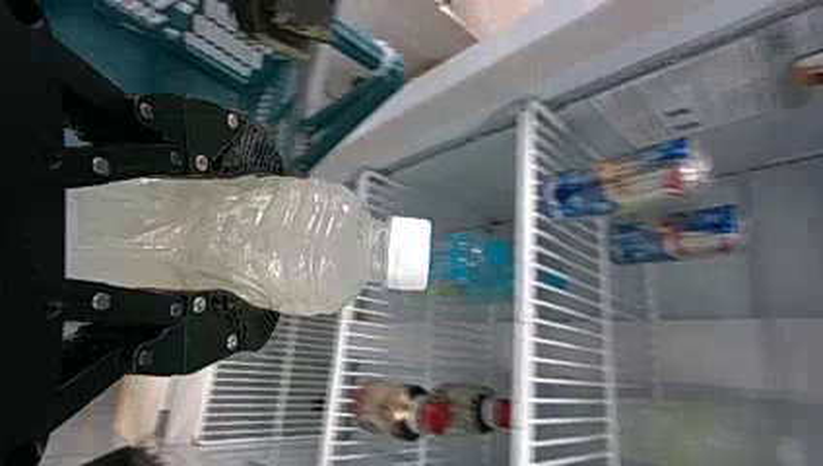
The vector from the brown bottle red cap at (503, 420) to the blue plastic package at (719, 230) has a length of 35.5 cm.
